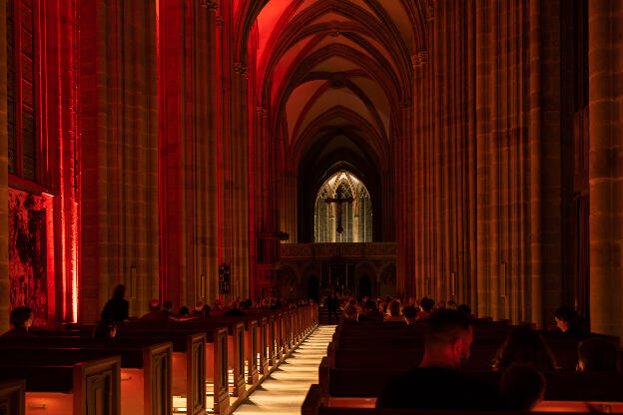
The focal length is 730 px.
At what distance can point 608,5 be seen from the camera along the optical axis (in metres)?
7.99

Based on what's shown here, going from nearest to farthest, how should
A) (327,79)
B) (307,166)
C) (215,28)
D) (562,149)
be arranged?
(562,149) → (215,28) → (327,79) → (307,166)

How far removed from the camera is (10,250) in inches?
455

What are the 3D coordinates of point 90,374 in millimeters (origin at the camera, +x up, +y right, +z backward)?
(-1120, -1481, -4902)

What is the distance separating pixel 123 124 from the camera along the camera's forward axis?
45.4 feet

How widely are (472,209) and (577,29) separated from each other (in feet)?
17.1

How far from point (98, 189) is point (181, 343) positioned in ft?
21.3

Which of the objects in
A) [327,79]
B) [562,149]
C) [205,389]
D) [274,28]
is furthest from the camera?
[327,79]

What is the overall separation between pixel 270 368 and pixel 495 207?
16.5 ft

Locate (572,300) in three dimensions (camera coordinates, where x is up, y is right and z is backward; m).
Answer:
(-1.51, 4.22, -11.83)

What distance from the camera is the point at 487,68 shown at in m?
14.9

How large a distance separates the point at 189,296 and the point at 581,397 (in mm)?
15237

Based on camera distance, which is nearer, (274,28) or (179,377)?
(179,377)

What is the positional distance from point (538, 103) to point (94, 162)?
7.81 metres

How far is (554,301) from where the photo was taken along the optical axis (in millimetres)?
11828

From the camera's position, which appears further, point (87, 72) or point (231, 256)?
point (231, 256)

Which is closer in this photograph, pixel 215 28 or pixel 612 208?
pixel 612 208

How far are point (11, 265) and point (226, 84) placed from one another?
14790 millimetres

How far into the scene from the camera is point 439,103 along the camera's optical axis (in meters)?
21.7

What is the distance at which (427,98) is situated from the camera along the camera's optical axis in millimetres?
24766

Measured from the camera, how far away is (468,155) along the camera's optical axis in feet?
64.0

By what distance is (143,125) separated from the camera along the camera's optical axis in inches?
567

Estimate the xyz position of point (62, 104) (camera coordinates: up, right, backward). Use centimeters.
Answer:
(189, -455, -1336)
